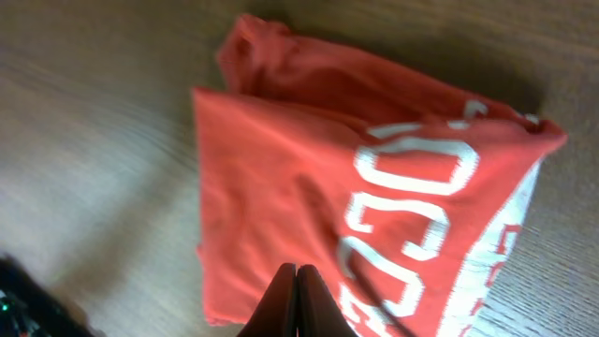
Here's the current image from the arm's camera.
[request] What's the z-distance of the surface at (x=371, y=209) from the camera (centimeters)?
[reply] 17.2 centimeters.
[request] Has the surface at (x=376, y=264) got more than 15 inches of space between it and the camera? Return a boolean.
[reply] False
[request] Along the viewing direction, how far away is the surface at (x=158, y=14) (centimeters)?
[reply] 26.7 centimeters.
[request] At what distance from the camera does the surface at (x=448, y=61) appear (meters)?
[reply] 0.184 meters.
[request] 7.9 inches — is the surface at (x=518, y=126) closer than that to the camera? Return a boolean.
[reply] True
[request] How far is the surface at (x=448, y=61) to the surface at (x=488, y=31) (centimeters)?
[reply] 2.5 centimeters.
